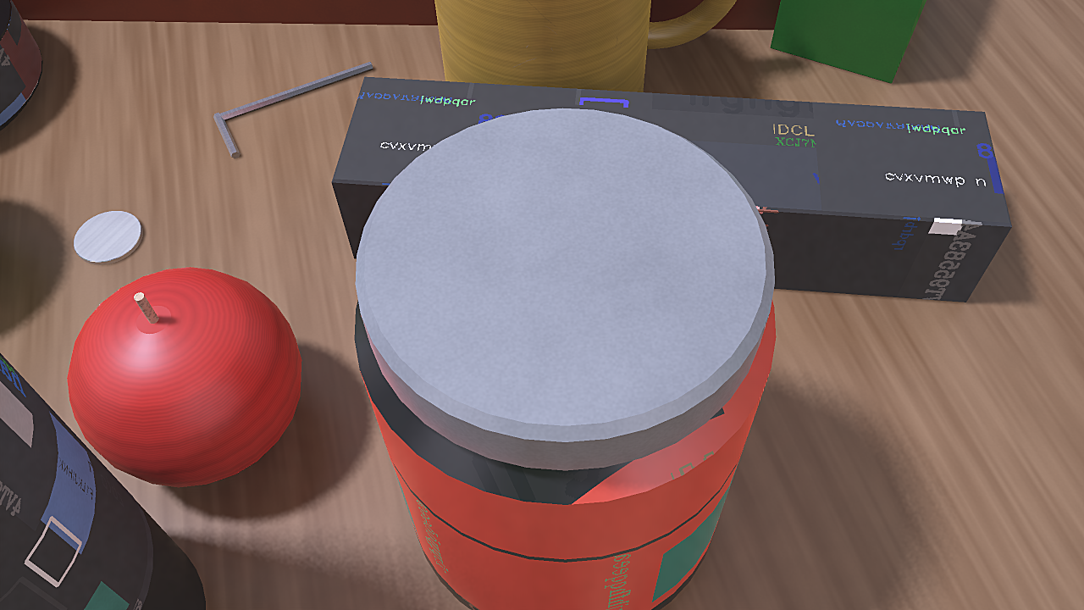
> Is the hex key at (279, 98) farther from the camera than the jar at (565, 355), or is it the other way around?
hex key
> How far back from the lens is the coin at (108, 237) (cm)? Round it. Number only.
33
> From this vantage point, how far off is the point at (485, 13) (cm)? Round it. Number only.
30
> Which is closer to the camera if you compare the point at (34, 8) and the point at (606, 280)?
point at (606, 280)
> the depth at the point at (199, 459) (cm)? Round it. Number only.
24
> Which sits closer to the camera, the point at (715, 474) or the point at (760, 121), in this frame?
point at (715, 474)
> Range to the point at (345, 411) (cm)? Round it. Number only.
29
> how far between the hex key at (279, 98) and the jar at (565, 355)
Measure in cm. Round it. Number only.
24
